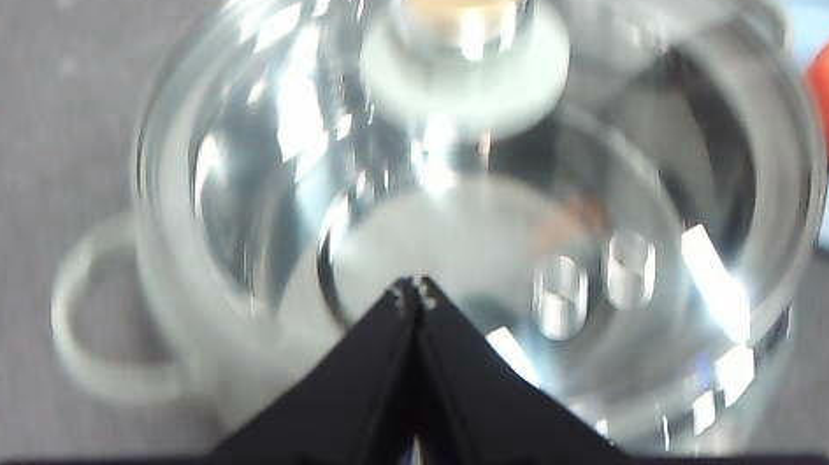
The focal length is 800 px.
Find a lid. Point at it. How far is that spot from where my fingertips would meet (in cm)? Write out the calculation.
Where the fingertips would meet: pixel (413, 304), depth: about 13.3 cm
Lid: pixel (508, 107), depth: about 24.8 cm
Ahead = object depth - fingertip depth = 24.8 - 13.3 = 11.5 cm
Right of the fingertips: about 3.0 cm
Down from the fingertips: about -3.8 cm
Total distance = sqrt(ahead^2 + right^2 + down^2) = sqrt(11.5^2 + 3.0^2 + (-3.8)^2) = 12.5 cm
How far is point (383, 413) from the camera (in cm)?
9.5
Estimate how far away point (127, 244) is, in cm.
28.2
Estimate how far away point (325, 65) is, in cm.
36.2
